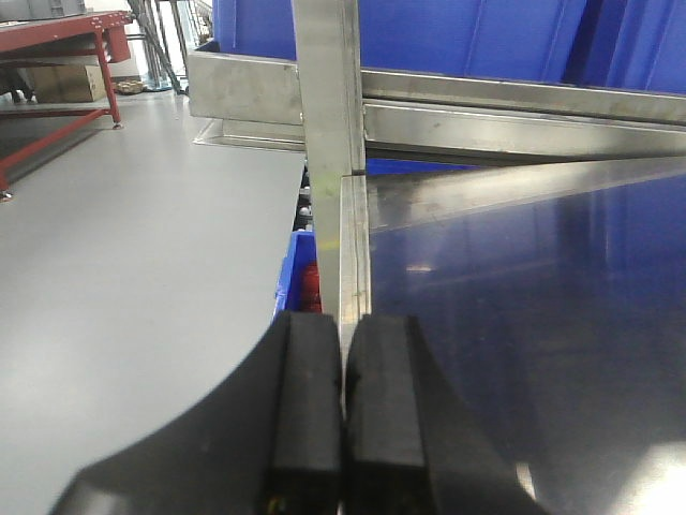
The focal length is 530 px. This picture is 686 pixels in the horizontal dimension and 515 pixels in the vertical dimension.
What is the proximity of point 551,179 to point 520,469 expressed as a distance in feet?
1.209

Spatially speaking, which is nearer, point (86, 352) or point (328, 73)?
point (328, 73)

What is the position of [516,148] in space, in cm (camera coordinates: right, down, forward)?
(19.9, -9.3, 58.4)

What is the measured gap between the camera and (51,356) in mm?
1451

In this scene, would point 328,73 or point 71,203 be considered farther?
point 71,203

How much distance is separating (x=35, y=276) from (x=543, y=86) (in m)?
1.768

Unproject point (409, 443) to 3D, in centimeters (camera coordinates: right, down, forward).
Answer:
(1.1, 3.0, 7.5)

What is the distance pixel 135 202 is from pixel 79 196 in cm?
30.0

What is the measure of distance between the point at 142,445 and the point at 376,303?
0.295 meters

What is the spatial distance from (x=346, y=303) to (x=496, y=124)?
0.314m

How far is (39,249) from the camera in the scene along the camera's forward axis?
1.964 m

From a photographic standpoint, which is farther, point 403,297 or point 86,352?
point 86,352

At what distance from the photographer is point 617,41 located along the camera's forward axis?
0.624 m

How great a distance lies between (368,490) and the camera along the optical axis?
7.4 cm

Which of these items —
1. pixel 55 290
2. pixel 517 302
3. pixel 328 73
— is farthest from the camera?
pixel 55 290

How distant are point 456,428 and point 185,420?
3.9 cm

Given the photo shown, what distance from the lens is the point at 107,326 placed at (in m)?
1.544

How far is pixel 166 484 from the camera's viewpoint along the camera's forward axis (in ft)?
0.199

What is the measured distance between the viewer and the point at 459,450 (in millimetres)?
74

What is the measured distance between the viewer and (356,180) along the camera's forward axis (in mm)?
553

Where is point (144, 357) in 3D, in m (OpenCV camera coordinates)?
(-0.505, 0.331, 1.415)

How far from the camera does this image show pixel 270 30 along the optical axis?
0.651 meters

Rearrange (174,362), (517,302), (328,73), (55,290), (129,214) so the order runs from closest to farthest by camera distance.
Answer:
1. (517,302)
2. (328,73)
3. (174,362)
4. (55,290)
5. (129,214)
